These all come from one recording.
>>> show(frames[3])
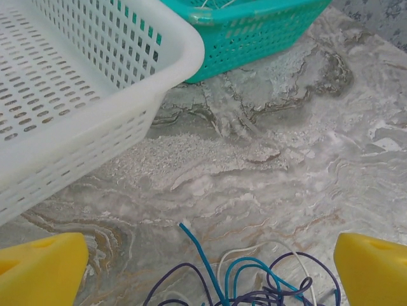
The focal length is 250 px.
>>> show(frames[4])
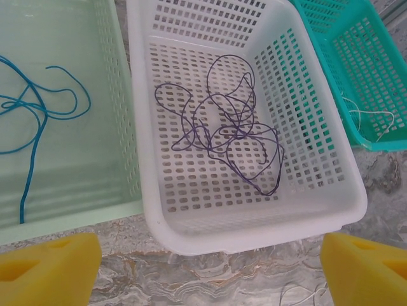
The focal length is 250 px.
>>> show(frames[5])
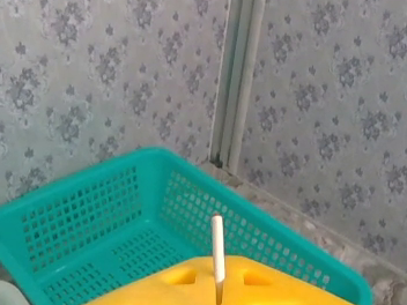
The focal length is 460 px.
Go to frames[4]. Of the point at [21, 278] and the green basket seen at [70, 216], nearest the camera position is the point at [21, 278].
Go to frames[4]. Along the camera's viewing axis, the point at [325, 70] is 0.36 m out.
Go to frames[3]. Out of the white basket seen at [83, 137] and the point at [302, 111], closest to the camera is the white basket seen at [83, 137].
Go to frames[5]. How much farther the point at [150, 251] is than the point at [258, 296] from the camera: 0.54 m.
